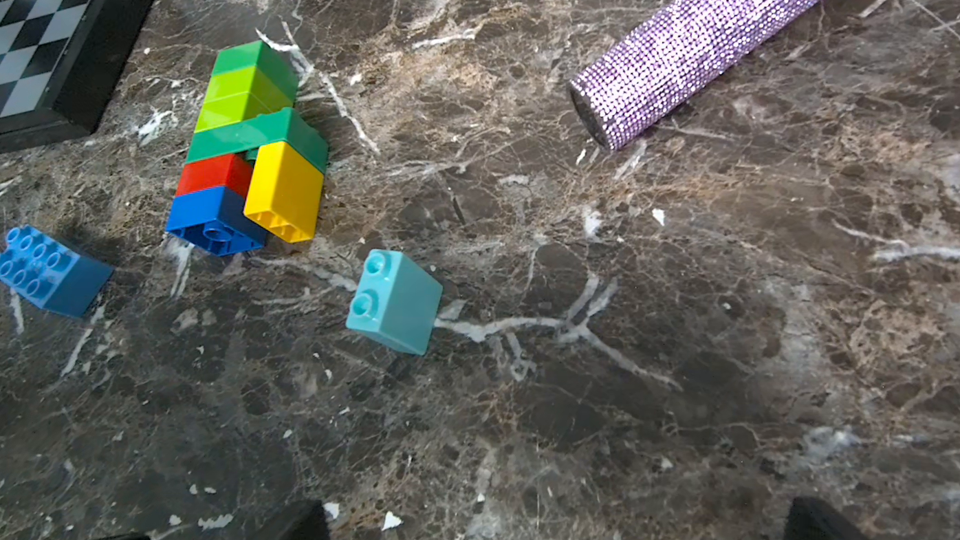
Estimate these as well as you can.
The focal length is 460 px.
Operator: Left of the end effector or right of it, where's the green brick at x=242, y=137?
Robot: left
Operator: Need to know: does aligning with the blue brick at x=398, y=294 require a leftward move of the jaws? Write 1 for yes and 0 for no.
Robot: 1
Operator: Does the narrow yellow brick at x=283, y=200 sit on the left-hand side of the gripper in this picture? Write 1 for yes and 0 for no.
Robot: 1
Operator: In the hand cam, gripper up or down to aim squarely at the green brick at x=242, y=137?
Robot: up
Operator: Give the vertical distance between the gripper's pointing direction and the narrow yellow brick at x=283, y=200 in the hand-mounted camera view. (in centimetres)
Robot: 0.7 up
